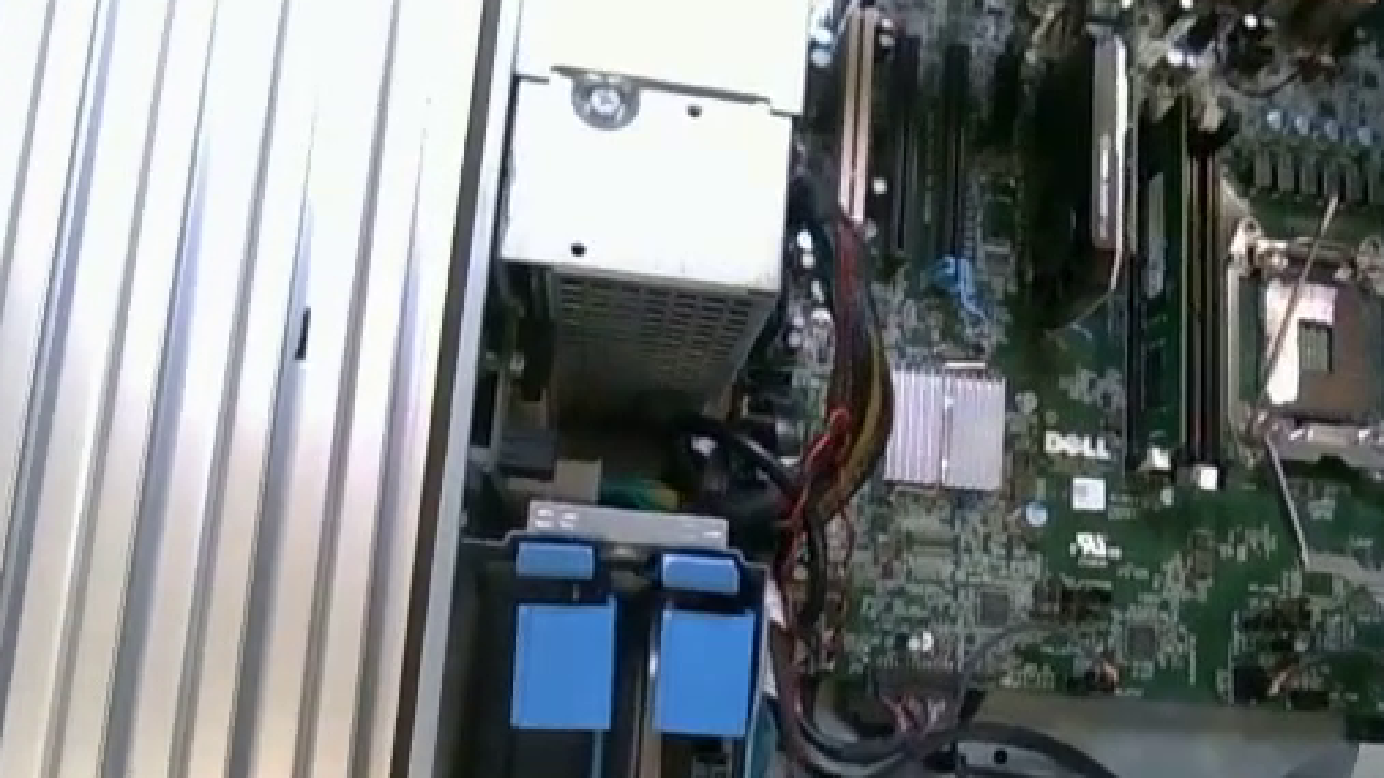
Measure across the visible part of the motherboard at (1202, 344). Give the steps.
True size ≈ 24.5 cm
Edge pixels: (1170, 701), (1226, 86)
Apparent size = sqrt((1226 - 1170)^2 + (701 - 86)^2) = 618 px
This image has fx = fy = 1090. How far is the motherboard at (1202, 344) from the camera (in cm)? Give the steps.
Depth = focal length * true size / apparent size = 1090 * 24.5 / 618 = 43.2 cm
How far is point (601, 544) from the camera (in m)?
0.236
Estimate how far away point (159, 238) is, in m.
0.376
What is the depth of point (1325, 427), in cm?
41.9
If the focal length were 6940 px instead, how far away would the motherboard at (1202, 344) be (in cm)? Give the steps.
Depth = focal length * true size / apparent size = 6940 * 24.5 / 618 = 275.1 cm
